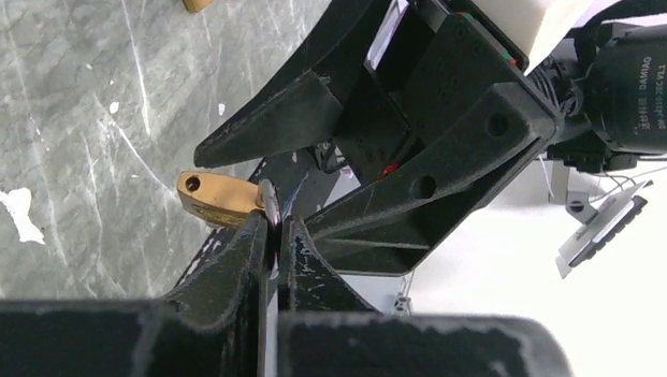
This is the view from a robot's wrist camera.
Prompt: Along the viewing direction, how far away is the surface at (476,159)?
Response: 6.3 in

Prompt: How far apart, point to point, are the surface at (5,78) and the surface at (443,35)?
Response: 8.2 in

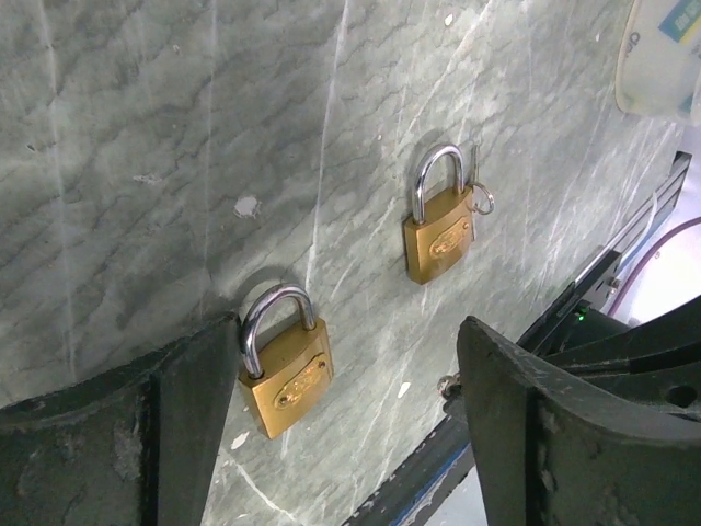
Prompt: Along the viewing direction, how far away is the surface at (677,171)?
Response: 20.6 in

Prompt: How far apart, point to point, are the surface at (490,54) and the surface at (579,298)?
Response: 11.4 in

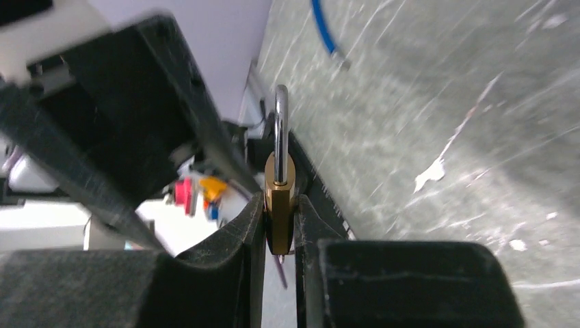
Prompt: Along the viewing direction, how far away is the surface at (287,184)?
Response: 4.4 in

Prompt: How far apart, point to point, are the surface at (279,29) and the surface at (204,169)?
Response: 12.0 in

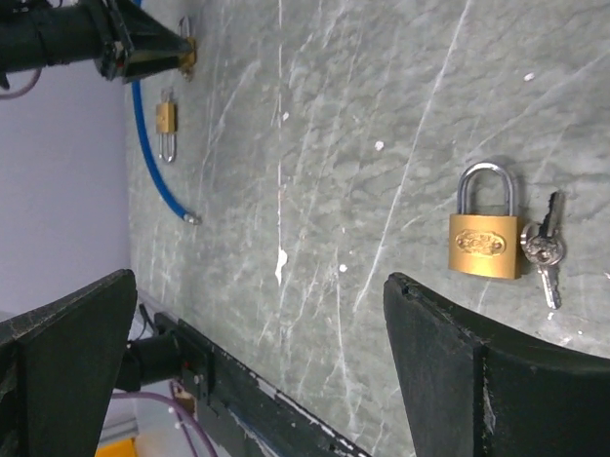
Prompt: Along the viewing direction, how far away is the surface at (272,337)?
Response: 16.0 in

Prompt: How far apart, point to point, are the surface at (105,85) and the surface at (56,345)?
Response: 30.9 in

